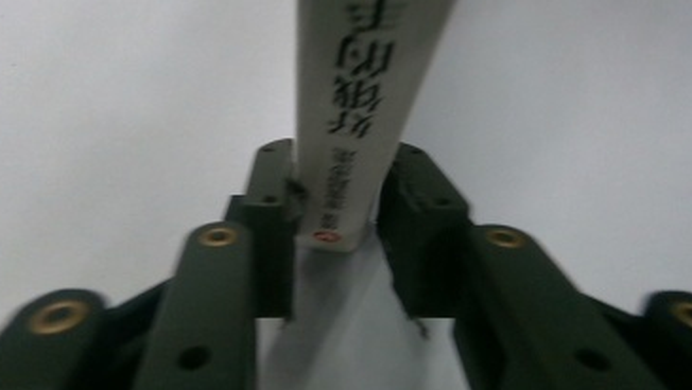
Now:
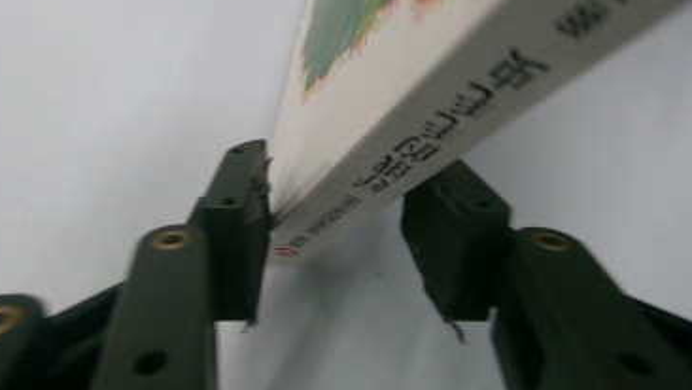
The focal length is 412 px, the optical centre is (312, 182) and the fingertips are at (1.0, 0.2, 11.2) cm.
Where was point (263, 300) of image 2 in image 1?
[297, 297]
